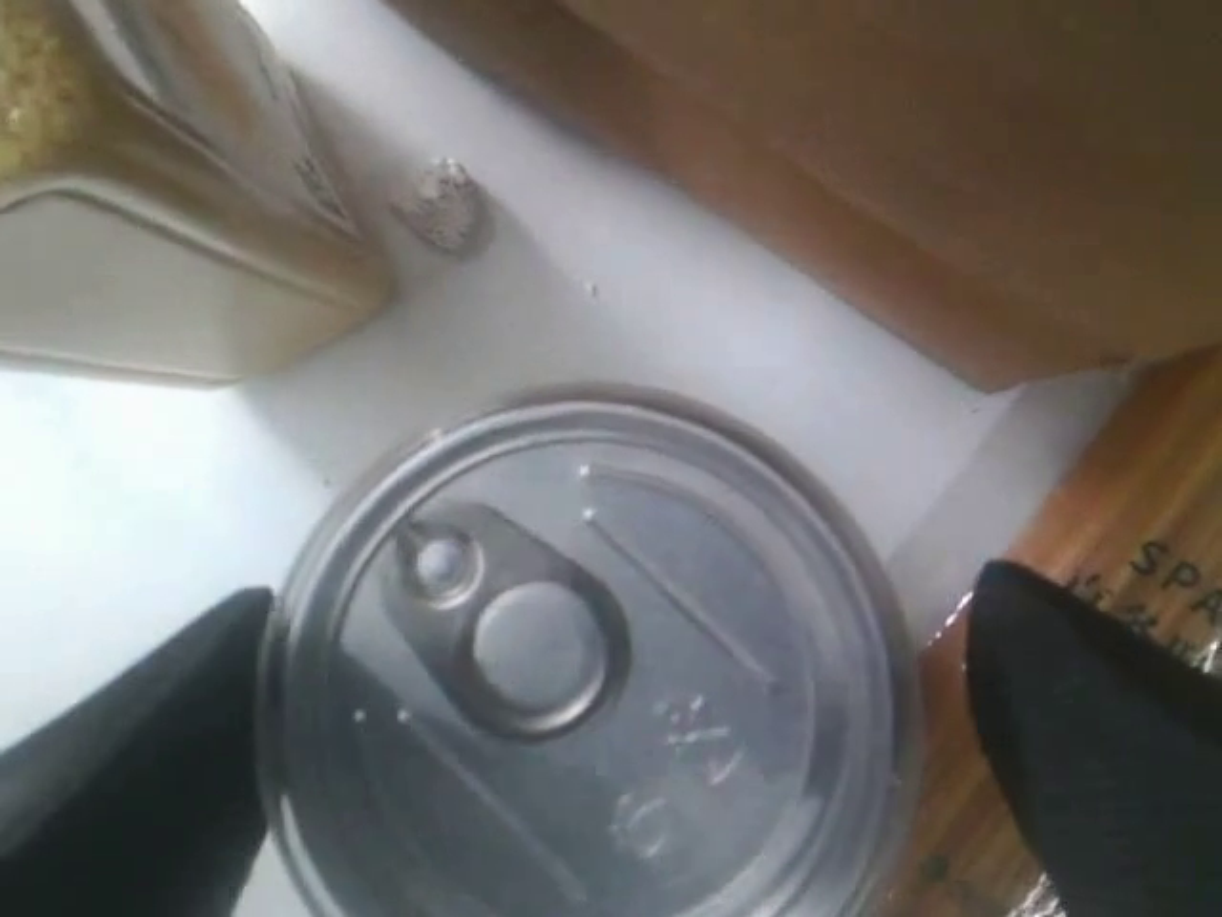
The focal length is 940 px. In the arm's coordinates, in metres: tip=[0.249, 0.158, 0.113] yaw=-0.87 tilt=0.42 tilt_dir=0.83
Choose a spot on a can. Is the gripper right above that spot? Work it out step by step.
Can: at (575, 650)
Going straight down, the gripper lands at: (603, 665)
Error right in the picture: about -0.003 m
Error up in the picture: about 0.005 m
Picture right, in the arm's axes = (cos(yaw), sin(yaw)) = (cos(-0.87), sin(-0.87)) = (0.645, -0.764)
Picture up, in the arm's axes = (-sin(yaw), cos(yaw)) = (0.764, 0.645)
Move = error right * picture right + error up * picture up = -0.003 * (0.645, -0.764) + 0.005 * (0.764, 0.645) = (0.002, 0.006) m
New position = tip + move = (0.249, 0.158) + (0.002, 0.006) = (0.251, 0.164) m
Distance to move = sqrt(0.002^2 + 0.006^2) = 0.006 m
Lined up (within 0.02 m)? 0.006 < 0.02, so yes
